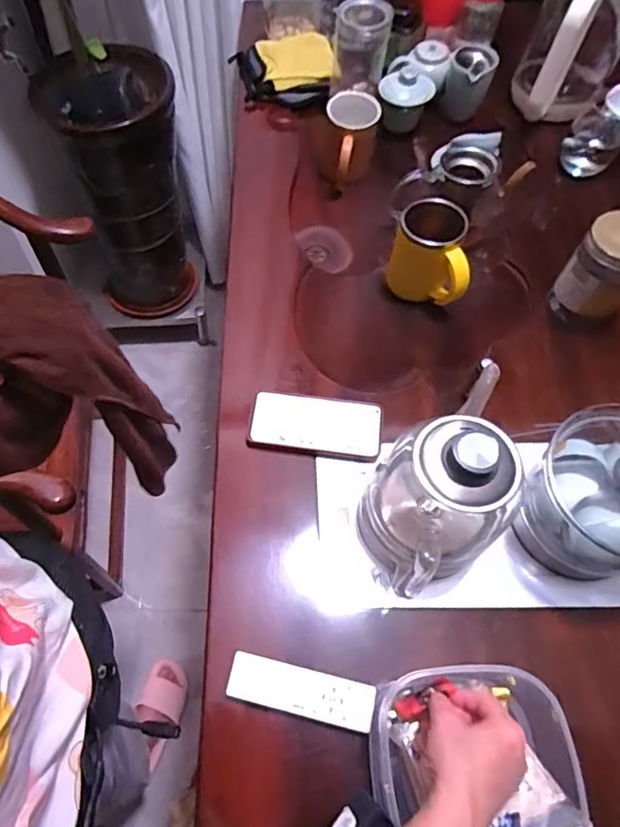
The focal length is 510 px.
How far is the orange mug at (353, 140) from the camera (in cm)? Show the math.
Edge pixels: (357, 89), (337, 190)
Real span ~ 16.4 cm
Span in pixels = sqrt((357 - 337)**2 + (190 - 89)**2) = 103 px
Distance from the camera = focal length * real span / span in pixels = 510 * 16.4 / 103 = 81.2 cm
